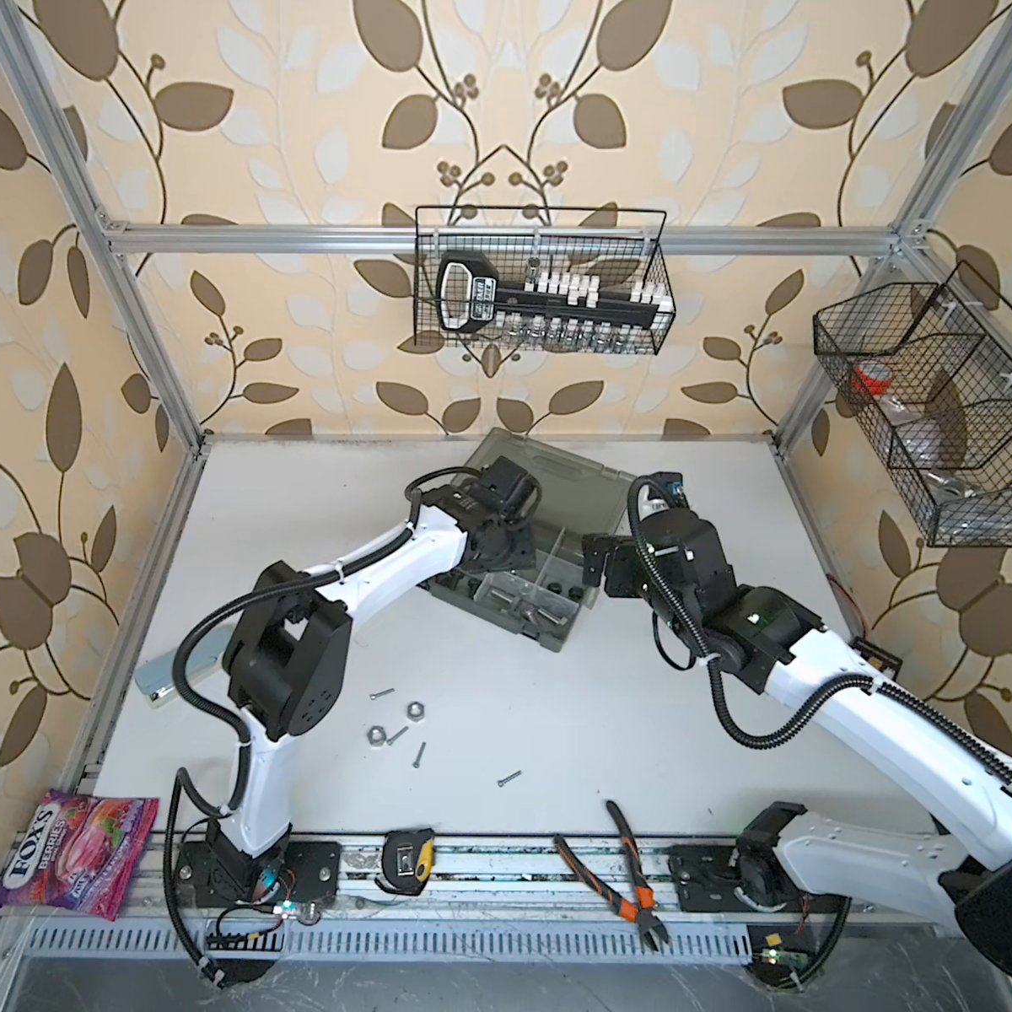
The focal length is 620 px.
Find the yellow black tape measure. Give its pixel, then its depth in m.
(412, 851), 0.744 m
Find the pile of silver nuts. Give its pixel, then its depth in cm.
(415, 710), 88.6 cm
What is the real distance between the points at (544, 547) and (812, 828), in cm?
49.9
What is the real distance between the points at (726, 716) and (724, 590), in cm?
11.9
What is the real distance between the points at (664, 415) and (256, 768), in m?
0.975
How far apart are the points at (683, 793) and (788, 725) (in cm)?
39.5
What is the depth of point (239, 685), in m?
0.542
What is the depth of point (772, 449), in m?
1.230
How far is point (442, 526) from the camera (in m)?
0.639
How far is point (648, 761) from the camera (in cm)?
84.7
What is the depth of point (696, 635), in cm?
54.2
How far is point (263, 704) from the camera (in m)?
0.528
